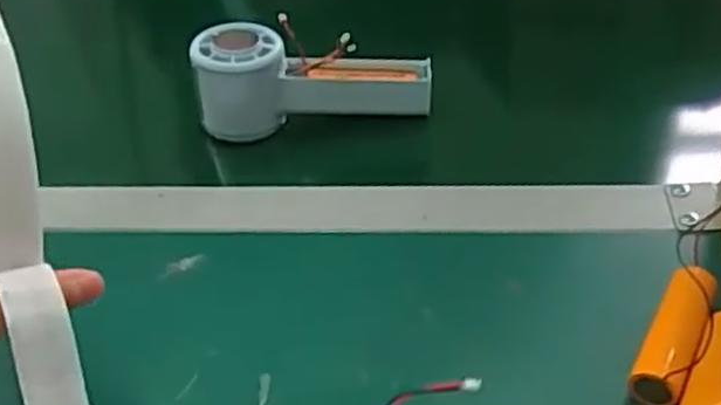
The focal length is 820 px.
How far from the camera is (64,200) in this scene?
1.655ft

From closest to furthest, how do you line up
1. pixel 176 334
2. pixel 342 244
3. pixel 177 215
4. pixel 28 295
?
pixel 28 295, pixel 176 334, pixel 342 244, pixel 177 215

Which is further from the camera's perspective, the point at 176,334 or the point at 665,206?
the point at 665,206

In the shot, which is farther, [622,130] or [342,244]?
[622,130]

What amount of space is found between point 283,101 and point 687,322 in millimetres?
283

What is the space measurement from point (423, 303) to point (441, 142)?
40.0 cm

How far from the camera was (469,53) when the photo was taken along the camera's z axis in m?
0.76

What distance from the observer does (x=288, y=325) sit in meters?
0.41

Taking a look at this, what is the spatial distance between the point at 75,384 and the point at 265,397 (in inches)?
4.29

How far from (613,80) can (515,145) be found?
0.359 feet

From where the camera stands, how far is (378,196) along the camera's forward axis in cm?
48.6

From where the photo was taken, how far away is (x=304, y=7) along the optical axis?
76.2cm

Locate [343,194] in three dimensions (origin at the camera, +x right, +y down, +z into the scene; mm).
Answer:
(-10, -5, 490)

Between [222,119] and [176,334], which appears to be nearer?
[176,334]

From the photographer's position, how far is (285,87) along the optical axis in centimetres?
52.3

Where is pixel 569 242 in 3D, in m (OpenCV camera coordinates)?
(0.109, 0.021, 0.425)

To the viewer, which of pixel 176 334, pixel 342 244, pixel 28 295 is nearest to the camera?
pixel 28 295

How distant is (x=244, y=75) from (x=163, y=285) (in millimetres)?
147

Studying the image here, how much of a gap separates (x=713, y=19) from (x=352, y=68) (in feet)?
1.18

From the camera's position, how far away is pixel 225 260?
450mm

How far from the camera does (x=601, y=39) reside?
73.1 cm

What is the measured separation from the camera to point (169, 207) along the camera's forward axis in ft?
1.64

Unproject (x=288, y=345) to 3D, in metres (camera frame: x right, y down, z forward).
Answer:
(-0.035, 0.070, 0.402)
